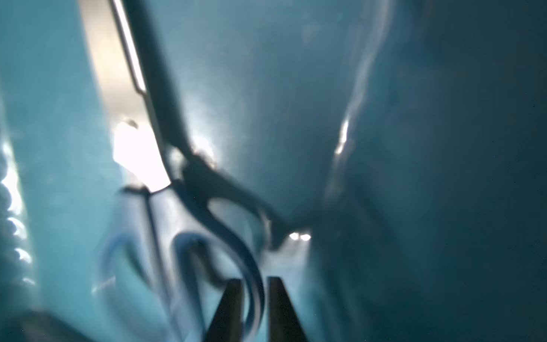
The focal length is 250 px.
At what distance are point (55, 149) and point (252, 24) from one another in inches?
3.71

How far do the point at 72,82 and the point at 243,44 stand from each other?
0.065m

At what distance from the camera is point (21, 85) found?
0.083m

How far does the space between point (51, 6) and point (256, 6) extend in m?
0.066

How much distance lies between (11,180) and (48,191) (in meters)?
0.016

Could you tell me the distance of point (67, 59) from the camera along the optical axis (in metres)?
0.078

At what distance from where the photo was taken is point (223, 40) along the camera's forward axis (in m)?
0.078

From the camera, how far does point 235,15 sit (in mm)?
74

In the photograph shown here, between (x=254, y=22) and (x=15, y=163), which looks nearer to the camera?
(x=254, y=22)

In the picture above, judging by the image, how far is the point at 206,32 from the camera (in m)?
0.077

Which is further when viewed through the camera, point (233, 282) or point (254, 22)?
point (233, 282)

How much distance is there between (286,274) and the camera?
0.134 meters

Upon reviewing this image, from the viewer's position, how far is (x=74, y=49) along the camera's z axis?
77 mm

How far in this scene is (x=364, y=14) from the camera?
79 mm

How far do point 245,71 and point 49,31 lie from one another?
0.220 feet

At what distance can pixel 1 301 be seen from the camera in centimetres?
12.9

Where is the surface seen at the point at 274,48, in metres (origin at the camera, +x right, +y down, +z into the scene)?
(0.000, -0.037, 0.081)

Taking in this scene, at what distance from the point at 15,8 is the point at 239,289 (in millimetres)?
118

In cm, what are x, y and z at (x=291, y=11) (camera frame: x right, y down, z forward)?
(0.5, -4.6, 7.5)

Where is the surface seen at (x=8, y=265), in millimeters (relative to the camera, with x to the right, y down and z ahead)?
(-144, 48, 123)
